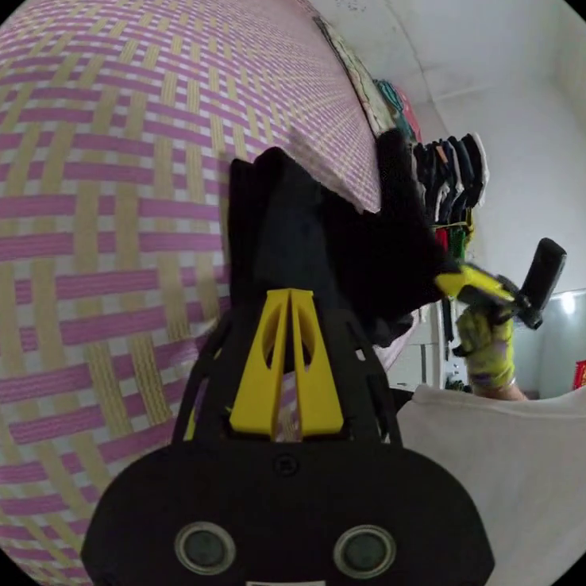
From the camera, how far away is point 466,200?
1047 mm

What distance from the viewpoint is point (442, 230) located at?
3.312 ft

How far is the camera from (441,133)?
72.76 inches

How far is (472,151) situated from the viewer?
33.97 inches

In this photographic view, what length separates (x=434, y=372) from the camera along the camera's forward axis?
1.850m
